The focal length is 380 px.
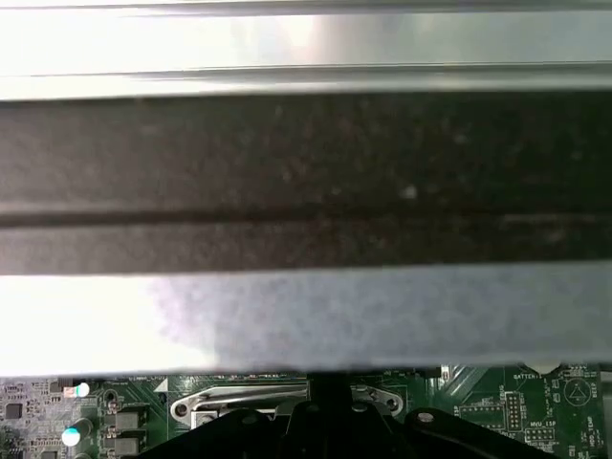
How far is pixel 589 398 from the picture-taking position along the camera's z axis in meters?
0.169

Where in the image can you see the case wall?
(307, 173)

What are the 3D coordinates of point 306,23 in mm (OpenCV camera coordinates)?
(0, -116, 207)

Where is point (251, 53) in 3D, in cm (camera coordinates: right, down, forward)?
(-3.0, -10.0, 20.7)

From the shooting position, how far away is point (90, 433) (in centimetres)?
16.6

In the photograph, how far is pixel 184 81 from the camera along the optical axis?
0.207m

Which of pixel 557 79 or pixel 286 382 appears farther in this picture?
pixel 557 79

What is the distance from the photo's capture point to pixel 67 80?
205 mm

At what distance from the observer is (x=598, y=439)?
0.551ft

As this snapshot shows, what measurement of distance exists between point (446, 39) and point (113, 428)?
0.840 feet

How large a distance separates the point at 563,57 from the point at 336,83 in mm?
126

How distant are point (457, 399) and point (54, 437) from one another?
7.10 inches

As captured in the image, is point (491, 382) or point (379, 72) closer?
point (491, 382)

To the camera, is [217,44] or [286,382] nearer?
[286,382]

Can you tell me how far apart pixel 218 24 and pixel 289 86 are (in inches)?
2.07

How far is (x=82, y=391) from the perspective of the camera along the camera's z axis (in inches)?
6.31

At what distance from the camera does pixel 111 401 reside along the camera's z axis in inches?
6.59

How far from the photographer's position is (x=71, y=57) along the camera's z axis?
0.206 m
